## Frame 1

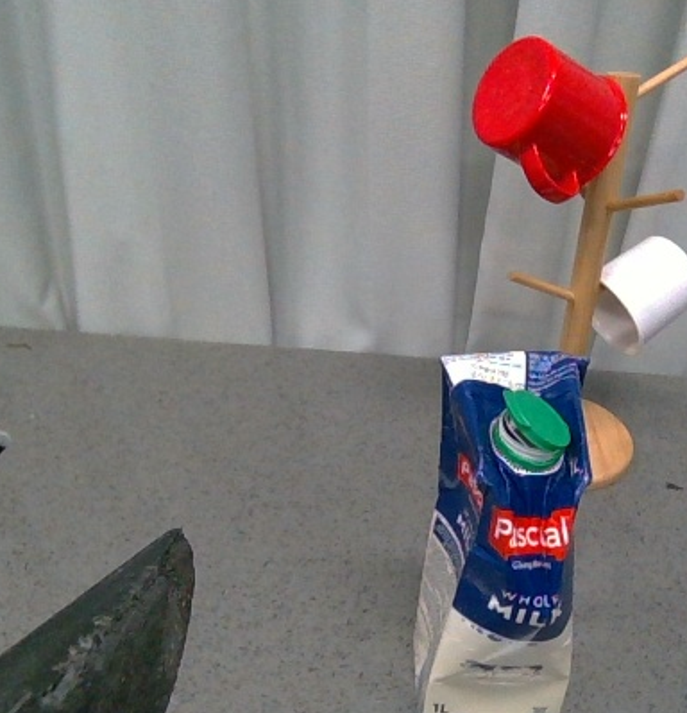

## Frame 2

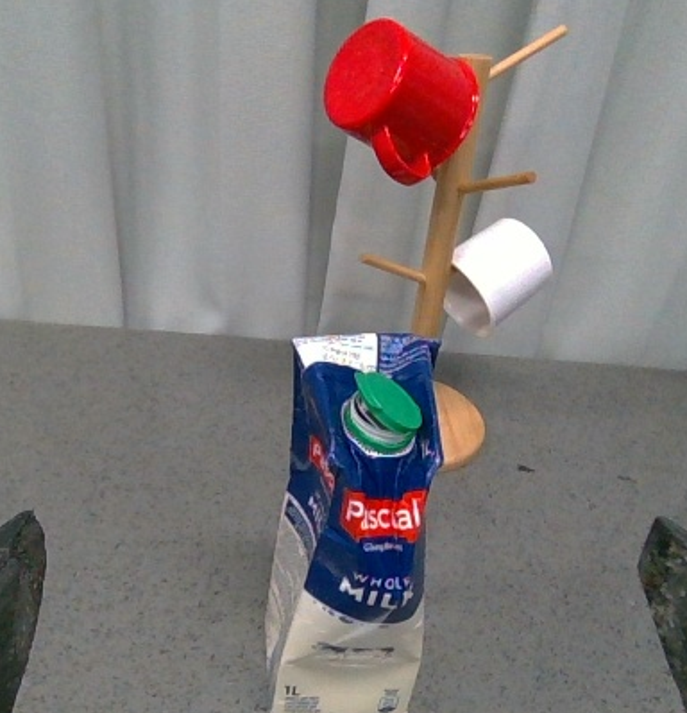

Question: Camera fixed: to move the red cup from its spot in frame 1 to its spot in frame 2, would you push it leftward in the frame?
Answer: yes

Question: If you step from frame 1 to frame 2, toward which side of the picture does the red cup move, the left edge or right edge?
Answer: left edge

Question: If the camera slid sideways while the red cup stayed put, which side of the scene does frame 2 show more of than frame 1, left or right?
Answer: right

